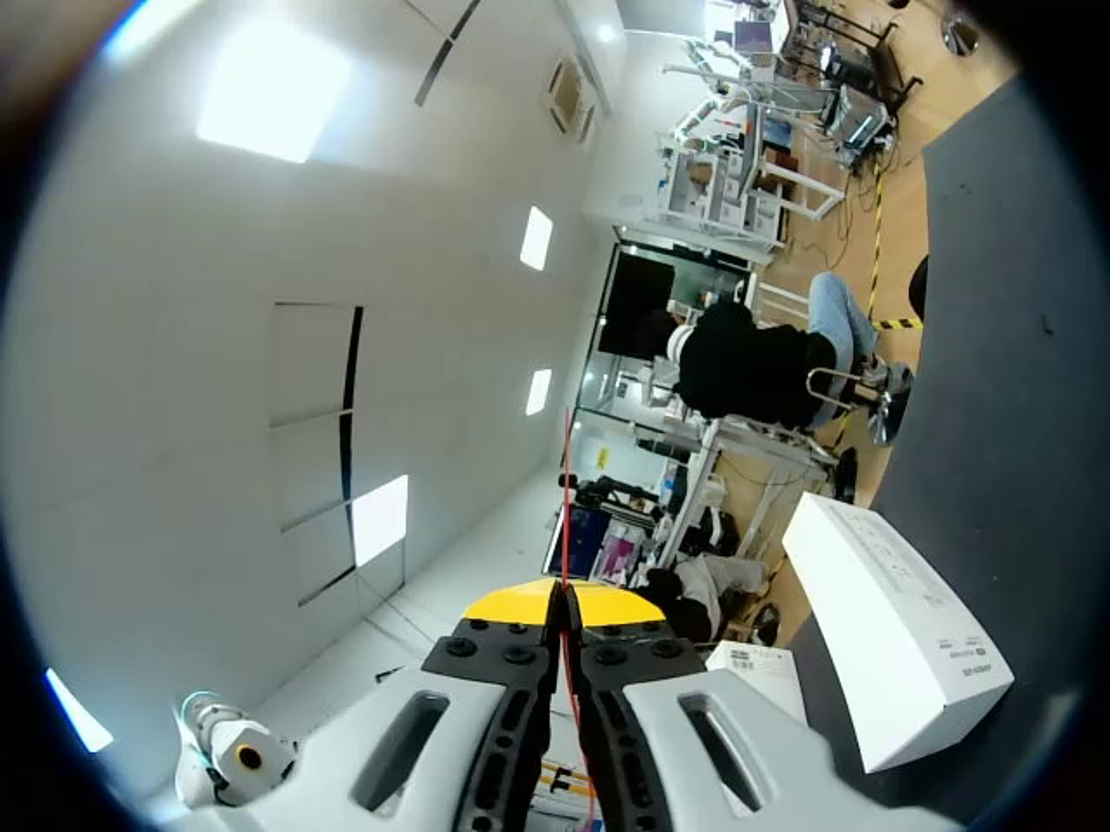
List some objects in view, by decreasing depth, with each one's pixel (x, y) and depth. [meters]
1. ceiling light panel: [540, 383]; 4.877 m
2. ceiling light panel: [540, 227]; 3.407 m
3. white cardboard box: [731, 214]; 3.399 m
4. ceiling light panel: [380, 515]; 2.371 m
5. white cardboard box: [772, 673]; 0.307 m

